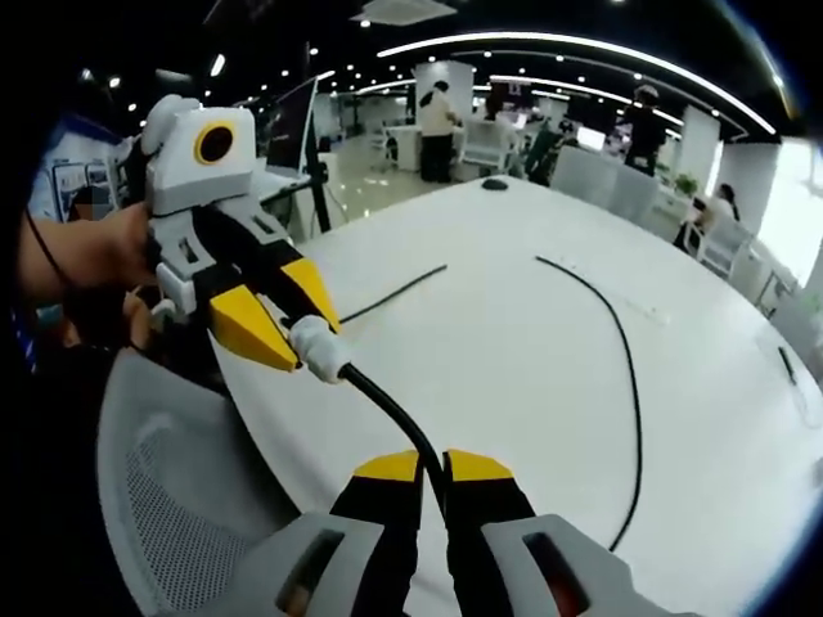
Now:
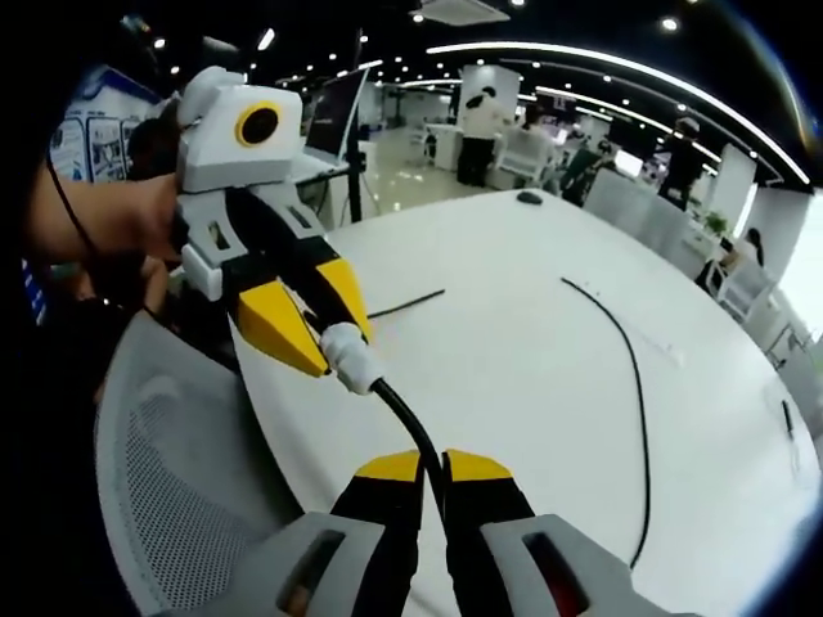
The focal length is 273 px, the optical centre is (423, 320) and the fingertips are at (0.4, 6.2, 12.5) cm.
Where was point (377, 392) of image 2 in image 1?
[350, 380]
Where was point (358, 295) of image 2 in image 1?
[323, 290]
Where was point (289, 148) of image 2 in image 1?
[247, 162]
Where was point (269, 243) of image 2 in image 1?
[236, 253]
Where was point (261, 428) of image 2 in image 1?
[253, 439]
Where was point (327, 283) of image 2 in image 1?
[292, 281]
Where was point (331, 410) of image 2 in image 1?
[321, 414]
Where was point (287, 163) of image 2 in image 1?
[246, 177]
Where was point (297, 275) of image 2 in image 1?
[264, 279]
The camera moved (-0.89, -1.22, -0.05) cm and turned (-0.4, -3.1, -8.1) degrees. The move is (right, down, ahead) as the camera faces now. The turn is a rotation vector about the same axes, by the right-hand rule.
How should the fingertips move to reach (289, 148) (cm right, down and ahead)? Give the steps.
In image 1: (247, 162)
Lens distortion: too large to triangulate
Depth by eye ≈ 13.5 cm
Right of the camera ≈ -8.7 cm
Down from the camera ≈ -11.2 cm
From the fingertips = (right, down, depth) - fingertips = (-8.7, -11.2, 13.5) - (0.4, 6.2, 12.5) = (-9.1, -17.4, 1.0) cm
If I closed now, would that point be between the fingertips? no
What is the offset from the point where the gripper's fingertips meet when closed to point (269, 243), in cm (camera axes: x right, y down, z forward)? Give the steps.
In image 1: (236, 253)
Lens distortion: too large to triangulate
Depth by eye ≈ 14.2 cm
Right of the camera ≈ -9.4 cm
Down from the camera ≈ -4.7 cm
From the fingertips = (right, down, depth) - fingertips = (-9.4, -4.7, 14.2) - (0.4, 6.2, 12.5) = (-9.8, -10.9, 1.7) cm
If I closed now, would that point be between the fingertips? no
